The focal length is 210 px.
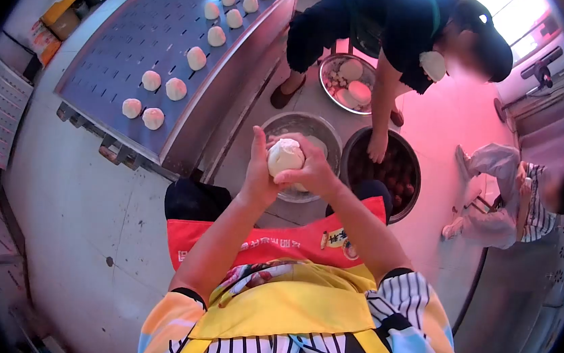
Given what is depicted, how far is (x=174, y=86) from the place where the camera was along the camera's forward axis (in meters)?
0.510

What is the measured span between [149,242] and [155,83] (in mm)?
681

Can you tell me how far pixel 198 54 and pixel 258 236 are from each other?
587 mm

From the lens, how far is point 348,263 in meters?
0.467

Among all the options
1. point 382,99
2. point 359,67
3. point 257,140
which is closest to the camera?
point 257,140

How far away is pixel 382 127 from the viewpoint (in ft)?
2.432

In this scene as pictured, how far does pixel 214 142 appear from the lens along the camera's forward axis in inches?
27.63

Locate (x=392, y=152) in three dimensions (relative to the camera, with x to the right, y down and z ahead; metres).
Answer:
(0.545, -0.120, 0.925)

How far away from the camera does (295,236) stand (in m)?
0.556

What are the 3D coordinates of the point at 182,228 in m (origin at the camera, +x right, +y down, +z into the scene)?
(-0.230, 0.120, 0.433)

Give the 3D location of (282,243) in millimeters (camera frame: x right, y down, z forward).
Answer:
(1, 179, 541)

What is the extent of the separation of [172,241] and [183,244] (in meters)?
0.030

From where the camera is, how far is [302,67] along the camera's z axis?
0.731 metres

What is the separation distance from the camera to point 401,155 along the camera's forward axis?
0.908 m

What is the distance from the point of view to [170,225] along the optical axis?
0.431 m

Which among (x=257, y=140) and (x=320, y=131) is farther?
(x=320, y=131)

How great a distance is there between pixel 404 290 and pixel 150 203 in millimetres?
950

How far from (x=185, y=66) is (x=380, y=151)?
82.1cm

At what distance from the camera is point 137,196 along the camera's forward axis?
785 millimetres

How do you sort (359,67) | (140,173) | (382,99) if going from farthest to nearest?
(359,67), (140,173), (382,99)

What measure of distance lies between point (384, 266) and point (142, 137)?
688 millimetres
